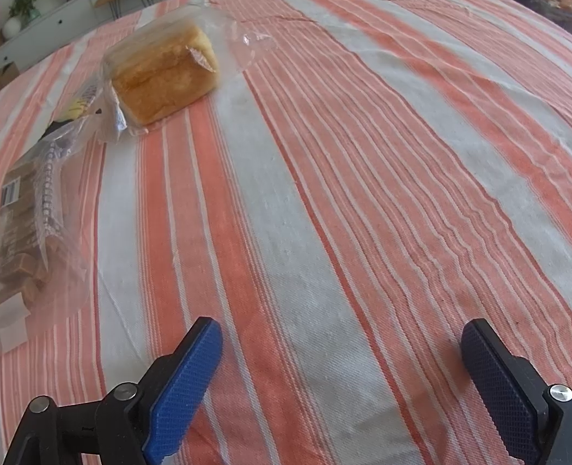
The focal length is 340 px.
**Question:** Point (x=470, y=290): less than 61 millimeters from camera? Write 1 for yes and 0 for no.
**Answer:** 0

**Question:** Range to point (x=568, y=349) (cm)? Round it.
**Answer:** 9 centimeters.

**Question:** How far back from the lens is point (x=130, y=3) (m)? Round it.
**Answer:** That's 1.91 meters.

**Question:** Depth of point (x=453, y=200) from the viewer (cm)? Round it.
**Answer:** Depth: 14 centimeters.

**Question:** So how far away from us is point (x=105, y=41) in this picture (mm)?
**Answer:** That's 360 millimeters.

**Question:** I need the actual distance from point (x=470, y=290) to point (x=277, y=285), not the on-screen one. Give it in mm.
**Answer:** Approximately 77 millimeters.

